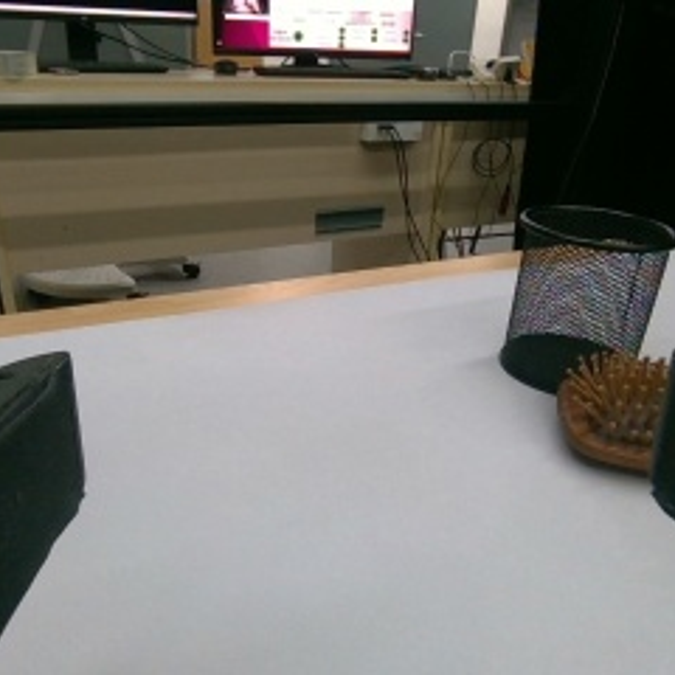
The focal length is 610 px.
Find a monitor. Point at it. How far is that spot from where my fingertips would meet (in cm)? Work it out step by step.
Where the fingertips would meet: at (351, 377), depth ≈ 11.4 cm
Monitor: at (307, 32), depth ≈ 175.5 cm
Ahead = object depth − fingertip depth = 175.5 − 11.4 = 164.1 cm
Right of the fingertips ≈ 1.3 cm
Down from the fingertips ≈ -88.7 cm
Total distance = √(ahead² + right² + down²) = √(164.1² + 1.3² + (-88.7)²) = 186.5 cm
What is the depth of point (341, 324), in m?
0.463
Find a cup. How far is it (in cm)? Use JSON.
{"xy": [594, 248], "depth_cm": 33.1}
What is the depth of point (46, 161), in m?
1.331
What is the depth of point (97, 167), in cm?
138.1
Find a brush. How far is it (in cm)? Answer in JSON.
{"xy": [614, 386], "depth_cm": 31.2}
